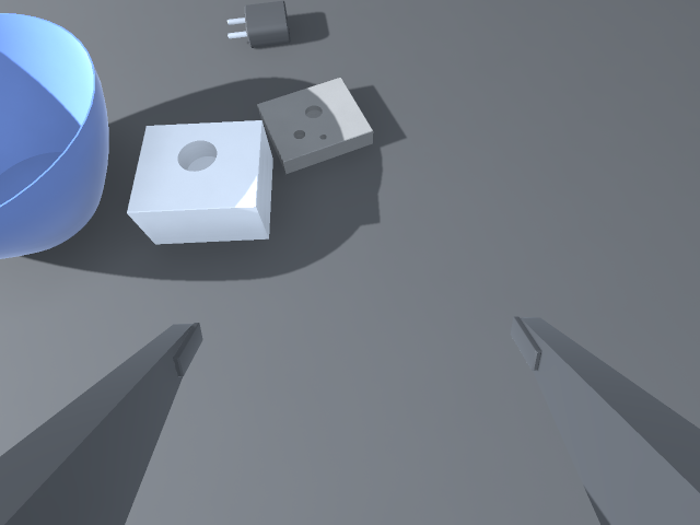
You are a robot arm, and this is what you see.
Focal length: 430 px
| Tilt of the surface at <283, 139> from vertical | 90° |
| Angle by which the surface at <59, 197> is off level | 70° |
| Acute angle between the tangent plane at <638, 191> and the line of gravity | 90° |
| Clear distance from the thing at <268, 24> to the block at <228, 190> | 12.4 cm |
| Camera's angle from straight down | 26° |
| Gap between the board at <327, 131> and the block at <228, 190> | 0.4 cm |
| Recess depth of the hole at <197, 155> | 1.6 cm |
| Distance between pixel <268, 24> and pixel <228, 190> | 19.0 cm |
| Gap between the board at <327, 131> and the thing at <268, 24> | 7.1 cm |
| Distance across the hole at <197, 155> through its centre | 2.6 cm |
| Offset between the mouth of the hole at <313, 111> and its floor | 0.4 cm |
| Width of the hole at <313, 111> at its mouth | 1.3 cm |
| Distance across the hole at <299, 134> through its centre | 0.9 cm |
